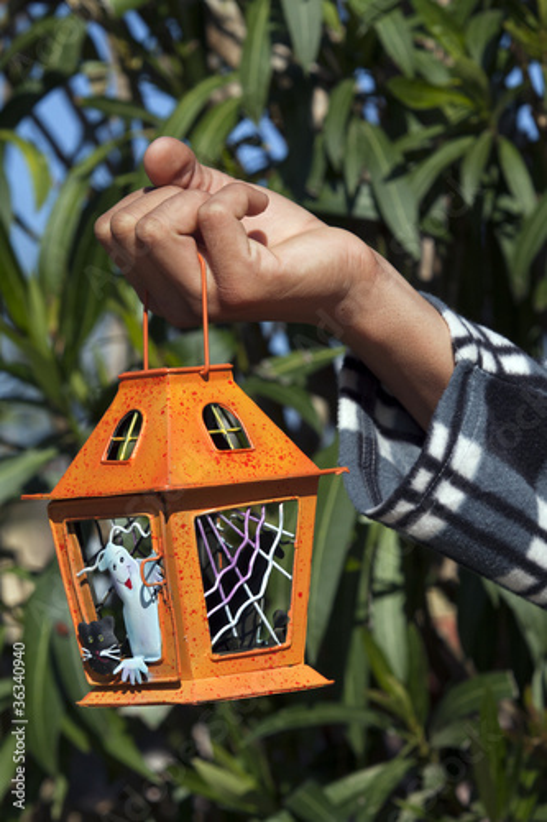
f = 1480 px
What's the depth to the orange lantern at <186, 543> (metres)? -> 0.625m or so.
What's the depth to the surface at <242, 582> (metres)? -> 0.670m or so.
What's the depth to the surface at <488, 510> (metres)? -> 0.684m or so.
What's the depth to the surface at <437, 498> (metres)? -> 0.675m or so.
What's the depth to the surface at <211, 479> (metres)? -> 0.609m or so.
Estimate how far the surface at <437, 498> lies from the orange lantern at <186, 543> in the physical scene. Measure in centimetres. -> Straight line: 12.3cm.
